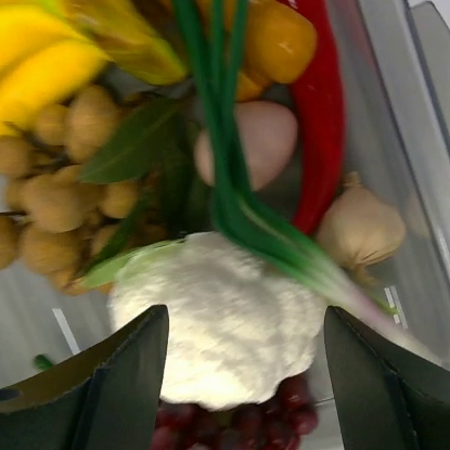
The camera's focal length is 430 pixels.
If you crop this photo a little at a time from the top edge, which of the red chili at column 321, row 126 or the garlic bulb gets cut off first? the red chili
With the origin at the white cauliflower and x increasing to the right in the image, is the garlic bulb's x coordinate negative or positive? positive
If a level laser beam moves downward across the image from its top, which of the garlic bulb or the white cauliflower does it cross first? the garlic bulb
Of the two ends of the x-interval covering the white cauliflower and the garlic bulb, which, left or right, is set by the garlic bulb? right
